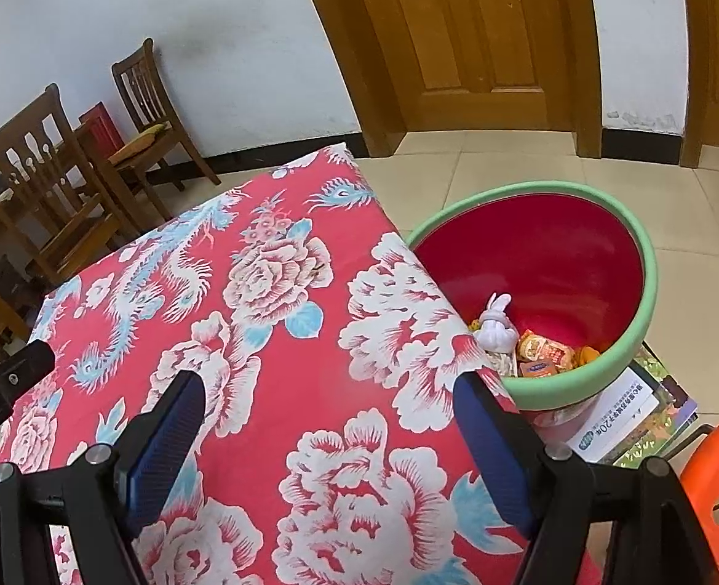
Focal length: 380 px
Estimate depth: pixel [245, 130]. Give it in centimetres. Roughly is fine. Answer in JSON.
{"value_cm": 173}
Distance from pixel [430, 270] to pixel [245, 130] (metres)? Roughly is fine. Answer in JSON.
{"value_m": 1.68}
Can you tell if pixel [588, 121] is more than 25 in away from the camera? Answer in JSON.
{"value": true}
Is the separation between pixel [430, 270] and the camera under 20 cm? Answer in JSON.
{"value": false}
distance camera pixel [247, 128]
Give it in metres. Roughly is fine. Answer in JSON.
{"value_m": 1.72}
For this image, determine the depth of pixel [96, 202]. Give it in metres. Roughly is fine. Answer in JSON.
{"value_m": 1.06}
